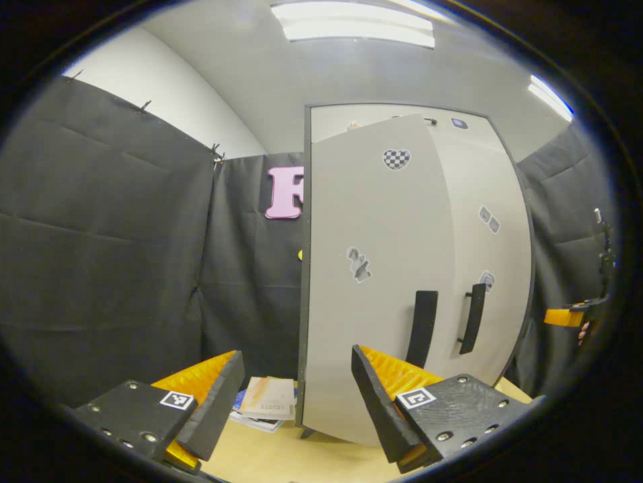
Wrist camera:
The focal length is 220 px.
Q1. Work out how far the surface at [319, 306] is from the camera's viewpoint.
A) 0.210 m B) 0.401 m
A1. B

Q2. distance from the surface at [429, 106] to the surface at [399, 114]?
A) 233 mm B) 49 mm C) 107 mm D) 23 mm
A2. C

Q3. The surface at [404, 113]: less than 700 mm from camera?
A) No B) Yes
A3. B

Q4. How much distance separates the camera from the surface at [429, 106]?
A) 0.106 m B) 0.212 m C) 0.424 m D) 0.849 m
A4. C

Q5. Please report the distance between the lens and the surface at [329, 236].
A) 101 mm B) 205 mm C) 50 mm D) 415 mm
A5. D

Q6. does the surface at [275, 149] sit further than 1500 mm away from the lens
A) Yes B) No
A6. A

